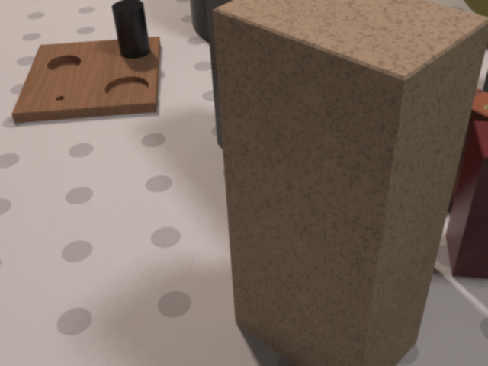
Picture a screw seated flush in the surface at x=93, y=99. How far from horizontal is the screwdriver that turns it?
90 degrees
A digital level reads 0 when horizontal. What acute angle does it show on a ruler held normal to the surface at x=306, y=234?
0 degrees
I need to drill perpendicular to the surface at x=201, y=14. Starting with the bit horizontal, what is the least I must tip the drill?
0 degrees
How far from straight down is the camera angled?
51 degrees
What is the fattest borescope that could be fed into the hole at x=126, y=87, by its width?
0.04 m
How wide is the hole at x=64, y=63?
0.03 m
